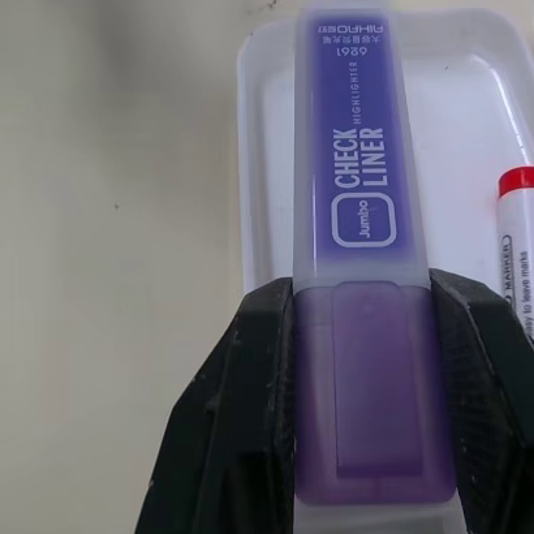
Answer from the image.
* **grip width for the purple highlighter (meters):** 0.024
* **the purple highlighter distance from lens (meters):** 0.079
